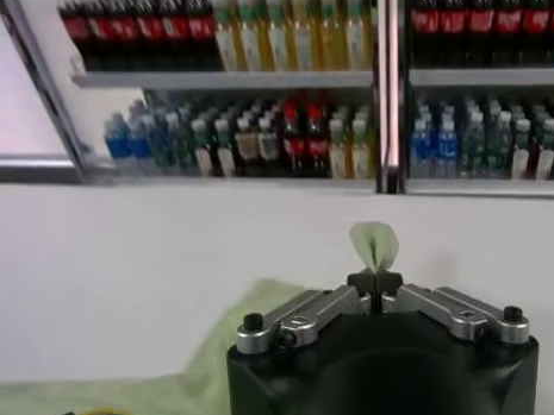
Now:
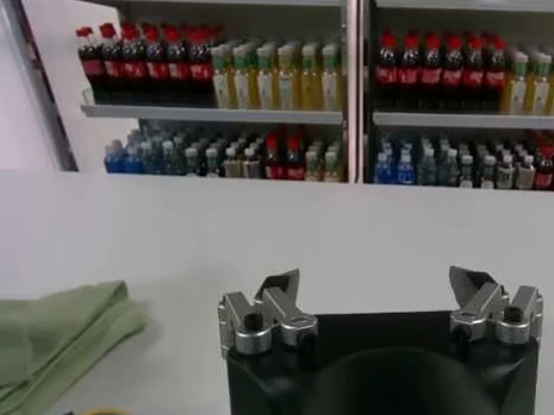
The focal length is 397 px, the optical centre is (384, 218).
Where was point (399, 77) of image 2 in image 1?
[442, 24]
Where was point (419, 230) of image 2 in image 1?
[541, 305]
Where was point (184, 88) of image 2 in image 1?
[184, 50]
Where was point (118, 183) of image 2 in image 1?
[58, 208]
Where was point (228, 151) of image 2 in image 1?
[240, 123]
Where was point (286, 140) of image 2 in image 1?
[306, 108]
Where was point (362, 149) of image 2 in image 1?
[397, 114]
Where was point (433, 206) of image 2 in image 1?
[546, 245]
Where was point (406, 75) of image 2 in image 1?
[451, 21]
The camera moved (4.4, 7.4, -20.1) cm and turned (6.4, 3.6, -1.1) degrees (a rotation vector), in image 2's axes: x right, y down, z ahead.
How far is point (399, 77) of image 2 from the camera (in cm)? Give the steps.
Same point in image 1: (442, 24)
Lens distortion: small
Without the rotation = (442, 24) rotated by (-6.4, -3.6, 1.1) degrees = (418, 78)
Disparity in x = 418 − 399 = 19 px
Pixels from centre = 418 − 384 = 34 px
Depth = (focal length × move right − pixels from centre × move ahead) ÷ disparity = (397 × 4.4 − 34 × (-20.1)) ÷ 19 = (1746.8 − (-683.4)) ÷ 19 = 2430.2 ÷ 19 = 127.9 cm
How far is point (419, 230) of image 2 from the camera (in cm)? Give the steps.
Same point in image 1: (541, 305)
Lens distortion: small
Without the rotation = (541, 305) rotated by (-6.4, -3.6, 1.1) degrees = (515, 353)
Disparity in y = 353 − 230 = 123 px
Pixels from centre = 353 − 218 = 135 px
Depth = (focal length × move down − pixels from centre × move ahead) ÷ disparity = (397 × 7.4 − 135 × (-20.1)) ÷ 123 = (2937.8 − (-2713.5)) ÷ 123 = 5651.3 ÷ 123 = 45.9 cm
